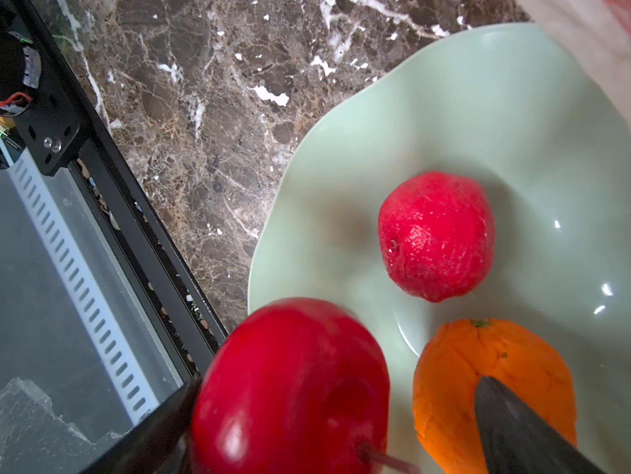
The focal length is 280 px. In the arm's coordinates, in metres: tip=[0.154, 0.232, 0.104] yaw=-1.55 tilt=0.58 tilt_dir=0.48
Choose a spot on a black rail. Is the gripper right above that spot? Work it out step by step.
Black rail: pixel (117, 168)
Spot straight below the gripper: (341, 390)
Error right in the picture ~ -0.240 m
Error up in the picture ~ 0.110 m
Picture right, in the arm's axes = (cos(yaw), sin(yaw)) = (cos(-1.55), sin(-1.55)) = (0.021, -1.000)
Picture up, in the arm's axes = (-sin(yaw), cos(yaw)) = (1.000, 0.021)
Move = error right * picture right + error up * picture up = -0.240 * (0.021, -1.000) + 0.110 * (1.000, 0.021) = (0.105, 0.242) m
New position = tip + move = (0.154, 0.232) + (0.105, 0.242) = (0.259, 0.474) m
Length of the move = sqrt(0.105**2 + 0.242**2) = 0.264 m
Lined up (within 0.02 m)? 0.264 >= 0.02, so no
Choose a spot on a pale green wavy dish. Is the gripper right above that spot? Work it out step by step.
Pale green wavy dish: pixel (483, 104)
Spot straight below the gripper: (341, 390)
Error right in the picture ~ 0.053 m
Error up in the picture ~ 0.104 m
Picture right, in the arm's axes = (cos(yaw), sin(yaw)) = (cos(-1.55), sin(-1.55)) = (0.021, -1.000)
Picture up, in the arm's axes = (-sin(yaw), cos(yaw)) = (1.000, 0.021)
Move = error right * picture right + error up * picture up = 0.053 * (0.021, -1.000) + 0.104 * (1.000, 0.021) = (0.105, -0.051) m
New position = tip + move = (0.154, 0.232) + (0.105, -0.051) = (0.259, 0.181) m
Length of the move = sqrt(0.105**2 + (-0.051)**2) = 0.117 m
Lined up (within 0.02 m)? 0.117 >= 0.02, so no
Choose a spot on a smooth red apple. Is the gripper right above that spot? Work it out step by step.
Smooth red apple: pixel (294, 385)
Spot straight below the gripper: (341, 390)
Error right in the picture ~ -0.003 m
Error up in the picture ~ 0.015 m
Picture right, in the arm's axes = (cos(yaw), sin(yaw)) = (cos(-1.55), sin(-1.55)) = (0.021, -1.000)
Picture up, in the arm's axes = (-sin(yaw), cos(yaw)) = (1.000, 0.021)
Move = error right * picture right + error up * picture up = -0.003 * (0.021, -1.000) + 0.015 * (1.000, 0.021) = (0.015, 0.003) m
New position = tip + move = (0.154, 0.232) + (0.015, 0.003) = (0.169, 0.235) m
Length of the move = sqrt(0.015**2 + 0.003**2) = 0.015 m
Lined up (within 0.02 m)? 0.015 < 0.02, so yes
